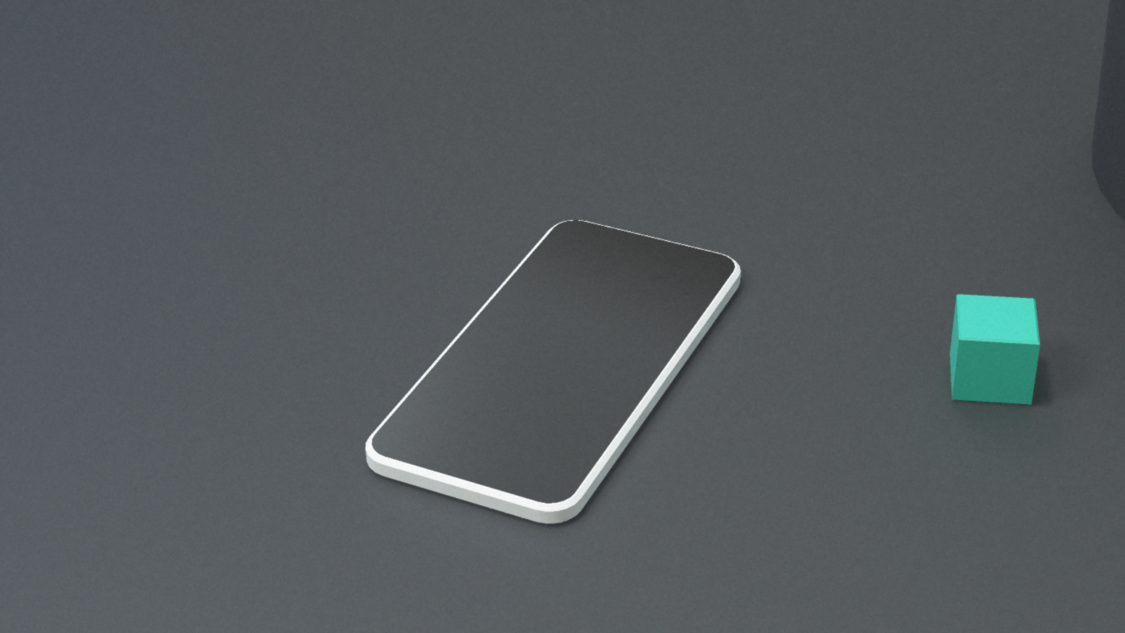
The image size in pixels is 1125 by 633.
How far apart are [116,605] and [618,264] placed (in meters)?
0.231

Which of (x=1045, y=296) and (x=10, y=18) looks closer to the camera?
(x=1045, y=296)

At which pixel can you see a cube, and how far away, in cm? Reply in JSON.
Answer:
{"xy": [994, 349], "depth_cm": 69.6}

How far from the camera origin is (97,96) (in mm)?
894

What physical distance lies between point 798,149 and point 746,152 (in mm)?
21

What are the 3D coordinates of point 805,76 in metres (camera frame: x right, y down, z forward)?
(0.105, -0.103, 0.899)

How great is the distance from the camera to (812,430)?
69.9 cm

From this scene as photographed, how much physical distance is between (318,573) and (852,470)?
0.177 meters

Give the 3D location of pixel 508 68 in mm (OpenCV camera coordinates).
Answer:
(-24, -108, 909)

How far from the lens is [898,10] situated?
0.949 meters

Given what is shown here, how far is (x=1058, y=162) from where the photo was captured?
0.837 meters

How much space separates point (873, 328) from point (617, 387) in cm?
10.3

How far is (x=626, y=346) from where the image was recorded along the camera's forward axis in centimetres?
72.5

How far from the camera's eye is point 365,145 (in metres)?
0.857

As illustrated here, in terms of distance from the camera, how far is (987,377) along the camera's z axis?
27.69 inches

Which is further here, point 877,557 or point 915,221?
point 915,221

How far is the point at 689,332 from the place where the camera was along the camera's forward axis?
2.401 feet

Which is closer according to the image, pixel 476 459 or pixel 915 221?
pixel 476 459
